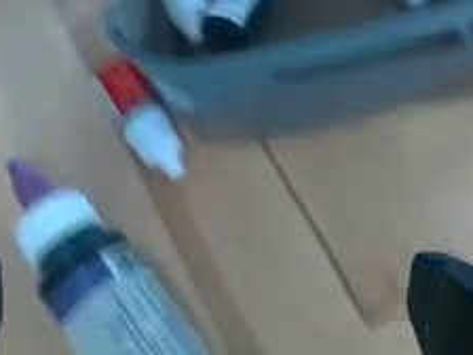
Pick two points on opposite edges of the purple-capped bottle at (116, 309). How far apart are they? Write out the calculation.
Physical span ≈ 3.2 cm
Endpoints: (71, 340), (158, 282)
Apparent span = √((158 − 71)² + (340 − 282)²) = 105 px
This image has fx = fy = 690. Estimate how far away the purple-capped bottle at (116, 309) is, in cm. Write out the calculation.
Distance = focal length × physical span / apparent span = 690 × 3.2 / 105 = 21.0 cm
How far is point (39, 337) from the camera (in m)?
0.243
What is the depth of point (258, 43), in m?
0.255
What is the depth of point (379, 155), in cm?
23.7
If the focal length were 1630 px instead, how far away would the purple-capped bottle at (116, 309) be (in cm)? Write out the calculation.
Distance = focal length × physical span / apparent span = 1630 × 3.2 / 105 = 49.7 cm
